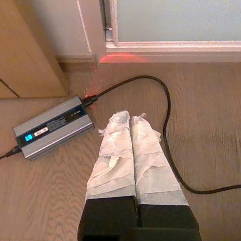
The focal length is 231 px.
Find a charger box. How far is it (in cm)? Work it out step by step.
Location: (54, 127)
Edges: (18, 146), (86, 111)
Span in pixels = √((86 - 18)² + (146 - 111)²) = 76 px
Physical span ≈ 22.6 cm
Depth = focal length × physical span / span in pixels = 231 × 22.6 / 76 = 68.7 cm
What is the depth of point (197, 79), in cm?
74.7
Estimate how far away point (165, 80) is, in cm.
75.5
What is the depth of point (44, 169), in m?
0.708
